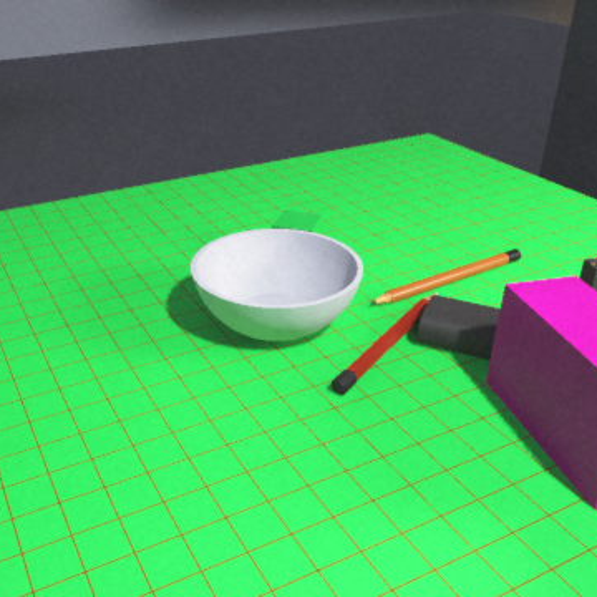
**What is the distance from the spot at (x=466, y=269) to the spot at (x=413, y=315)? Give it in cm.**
7

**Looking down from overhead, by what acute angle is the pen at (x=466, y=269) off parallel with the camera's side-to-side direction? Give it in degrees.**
34

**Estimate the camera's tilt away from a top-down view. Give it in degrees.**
60

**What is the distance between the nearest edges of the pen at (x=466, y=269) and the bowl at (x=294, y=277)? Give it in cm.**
2

